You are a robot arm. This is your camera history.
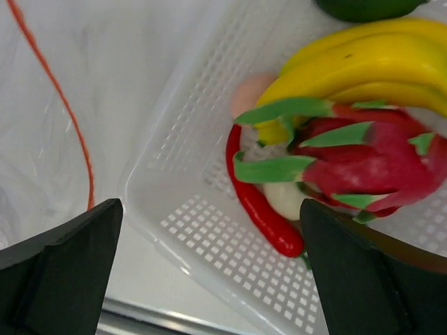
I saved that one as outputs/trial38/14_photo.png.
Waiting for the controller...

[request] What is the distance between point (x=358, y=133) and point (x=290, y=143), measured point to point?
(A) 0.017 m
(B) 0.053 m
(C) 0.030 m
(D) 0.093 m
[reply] (B)
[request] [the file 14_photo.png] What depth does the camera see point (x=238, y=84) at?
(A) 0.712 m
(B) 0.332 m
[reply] (B)
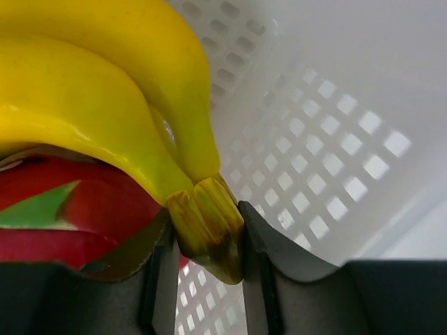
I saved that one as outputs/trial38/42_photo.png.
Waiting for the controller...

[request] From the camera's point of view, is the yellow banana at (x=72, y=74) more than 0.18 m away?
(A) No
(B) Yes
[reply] (A)
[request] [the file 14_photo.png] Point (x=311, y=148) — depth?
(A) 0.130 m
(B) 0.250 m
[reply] (B)
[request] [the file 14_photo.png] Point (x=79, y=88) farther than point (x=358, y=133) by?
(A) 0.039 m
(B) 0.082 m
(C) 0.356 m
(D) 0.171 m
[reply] (D)
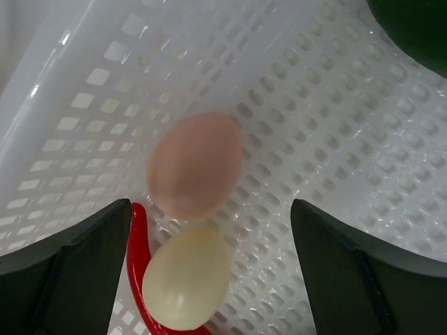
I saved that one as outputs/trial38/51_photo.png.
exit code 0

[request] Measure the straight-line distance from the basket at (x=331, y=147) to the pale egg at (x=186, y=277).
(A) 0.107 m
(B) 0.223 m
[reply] (A)
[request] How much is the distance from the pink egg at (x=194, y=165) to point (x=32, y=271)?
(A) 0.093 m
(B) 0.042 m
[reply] (A)
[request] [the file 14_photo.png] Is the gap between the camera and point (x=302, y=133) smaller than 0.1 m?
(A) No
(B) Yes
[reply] (A)
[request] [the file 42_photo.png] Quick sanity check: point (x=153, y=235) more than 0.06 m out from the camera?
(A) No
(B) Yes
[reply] (B)
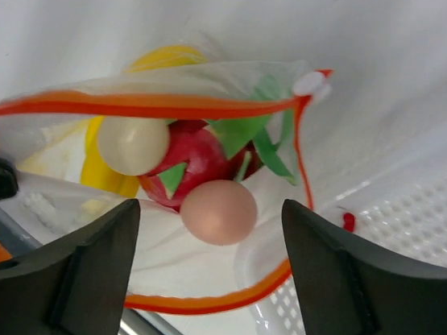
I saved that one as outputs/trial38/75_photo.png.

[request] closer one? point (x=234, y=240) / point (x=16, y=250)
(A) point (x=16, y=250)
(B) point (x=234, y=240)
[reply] (B)
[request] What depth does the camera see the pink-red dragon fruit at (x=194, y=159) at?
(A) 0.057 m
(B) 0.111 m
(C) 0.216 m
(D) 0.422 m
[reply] (C)
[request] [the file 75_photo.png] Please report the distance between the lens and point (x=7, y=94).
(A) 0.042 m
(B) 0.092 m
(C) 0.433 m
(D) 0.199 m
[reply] (C)
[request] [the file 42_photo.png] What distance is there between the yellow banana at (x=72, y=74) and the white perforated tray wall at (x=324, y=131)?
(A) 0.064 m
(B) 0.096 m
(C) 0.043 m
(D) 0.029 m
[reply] (B)
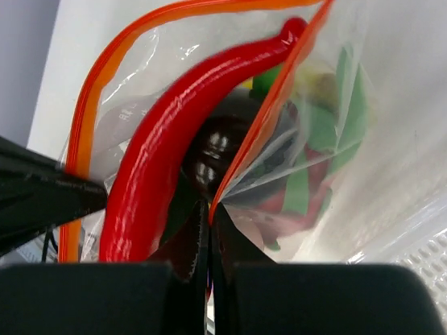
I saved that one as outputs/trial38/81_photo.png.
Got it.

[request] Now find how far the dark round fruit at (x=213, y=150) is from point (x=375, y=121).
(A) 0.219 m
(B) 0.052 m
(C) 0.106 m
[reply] (A)
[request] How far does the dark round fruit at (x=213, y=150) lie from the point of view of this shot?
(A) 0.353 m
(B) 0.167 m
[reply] (B)
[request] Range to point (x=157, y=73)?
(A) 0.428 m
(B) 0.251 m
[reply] (A)
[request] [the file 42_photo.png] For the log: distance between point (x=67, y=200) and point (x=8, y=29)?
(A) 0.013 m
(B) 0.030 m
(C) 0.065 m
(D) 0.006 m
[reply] (C)
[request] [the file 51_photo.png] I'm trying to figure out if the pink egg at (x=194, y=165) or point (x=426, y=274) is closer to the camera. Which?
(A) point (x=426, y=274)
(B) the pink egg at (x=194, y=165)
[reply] (A)
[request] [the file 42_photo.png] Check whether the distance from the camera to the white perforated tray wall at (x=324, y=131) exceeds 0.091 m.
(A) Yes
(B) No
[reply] (A)
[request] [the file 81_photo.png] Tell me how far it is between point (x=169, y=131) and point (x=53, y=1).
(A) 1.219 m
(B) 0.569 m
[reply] (B)
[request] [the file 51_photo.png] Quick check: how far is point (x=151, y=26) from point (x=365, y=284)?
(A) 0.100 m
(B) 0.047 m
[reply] (A)
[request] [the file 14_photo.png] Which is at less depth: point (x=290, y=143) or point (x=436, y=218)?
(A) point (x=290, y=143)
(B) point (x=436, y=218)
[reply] (A)
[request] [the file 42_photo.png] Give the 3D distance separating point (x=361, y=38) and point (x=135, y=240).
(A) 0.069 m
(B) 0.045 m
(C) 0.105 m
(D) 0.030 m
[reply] (C)
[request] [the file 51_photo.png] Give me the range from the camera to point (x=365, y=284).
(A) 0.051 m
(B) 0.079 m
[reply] (B)
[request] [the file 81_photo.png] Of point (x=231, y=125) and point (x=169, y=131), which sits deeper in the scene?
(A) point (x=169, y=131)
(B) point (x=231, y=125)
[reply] (B)
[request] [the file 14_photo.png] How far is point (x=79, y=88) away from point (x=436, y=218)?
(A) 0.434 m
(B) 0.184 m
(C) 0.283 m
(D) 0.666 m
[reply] (A)
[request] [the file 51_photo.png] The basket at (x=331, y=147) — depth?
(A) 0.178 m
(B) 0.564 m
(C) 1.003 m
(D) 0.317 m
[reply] (A)
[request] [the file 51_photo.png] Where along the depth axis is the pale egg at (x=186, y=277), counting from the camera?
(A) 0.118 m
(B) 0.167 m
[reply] (B)
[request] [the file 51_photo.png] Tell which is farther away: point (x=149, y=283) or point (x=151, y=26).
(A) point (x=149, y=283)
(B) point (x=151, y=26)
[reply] (A)
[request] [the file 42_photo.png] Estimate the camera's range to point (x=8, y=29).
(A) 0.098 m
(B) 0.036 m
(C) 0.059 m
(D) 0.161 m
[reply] (A)
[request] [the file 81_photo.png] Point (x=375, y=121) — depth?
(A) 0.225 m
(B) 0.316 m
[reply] (B)
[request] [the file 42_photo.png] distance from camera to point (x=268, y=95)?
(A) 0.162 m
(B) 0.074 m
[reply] (A)
